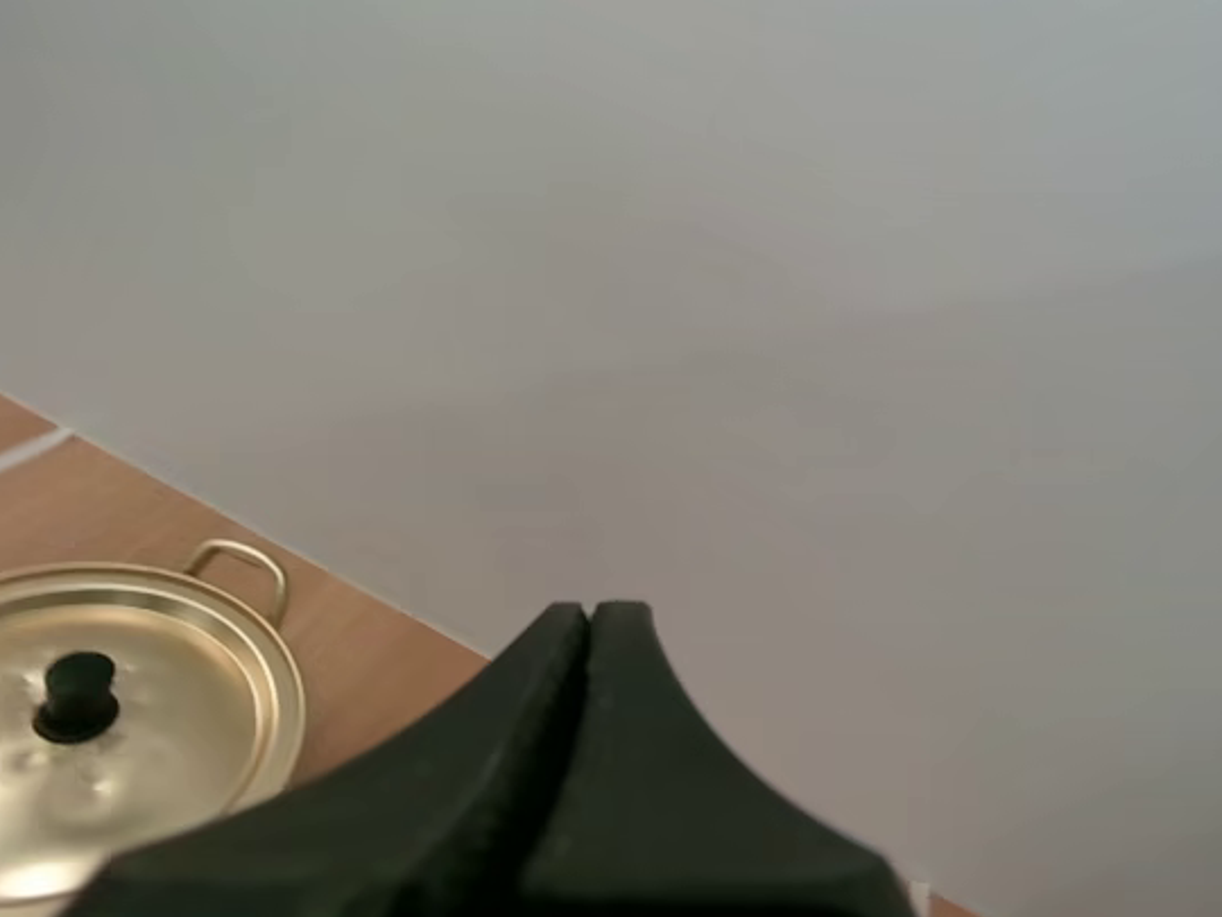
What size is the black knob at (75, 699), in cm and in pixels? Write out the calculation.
Actual size: about 3.4 cm
Opposite edges: (75, 653), (75, 743)
Size in the image = 743 - 653 = 90 px
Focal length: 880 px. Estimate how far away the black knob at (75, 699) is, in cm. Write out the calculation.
Depth = focal length * actual size / size in the image = 880 * 3.4 / 90 = 33.2 cm
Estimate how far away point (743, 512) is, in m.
0.465
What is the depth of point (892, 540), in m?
0.448
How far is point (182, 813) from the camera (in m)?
0.332
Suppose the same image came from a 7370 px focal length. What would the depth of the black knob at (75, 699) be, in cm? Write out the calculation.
Depth = focal length * actual size / size in the image = 7370 * 3.4 / 90 = 278.4 cm
